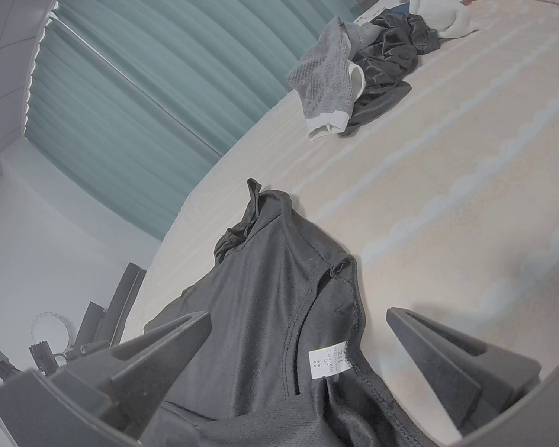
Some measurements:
closer to camera: the point at (389, 372) or the point at (296, 77)? Use a full sentence. Comparing the point at (389, 372) with the point at (296, 77), the nearer to the camera is the point at (389, 372).
does the point at (200, 301) exceed 5.3in in distance from the camera
(Y/N) Y.
How far is the point at (307, 356) located from the point at (122, 192)? I need it in inches. No need to be exact. Use a full sentence. The point at (122, 192) lies at a distance from the point at (307, 356) of about 100in.
what is distance of the point at (307, 356) to the camera
I need it in inches. No need to be exact. Use a full sentence. The depth of the point at (307, 356) is 5in.
I'd like the distance from the camera to the point at (122, 192). I need it in inches. No need to be exact. Use a full sentence. Looking through the camera, the point at (122, 192) is about 73in away.
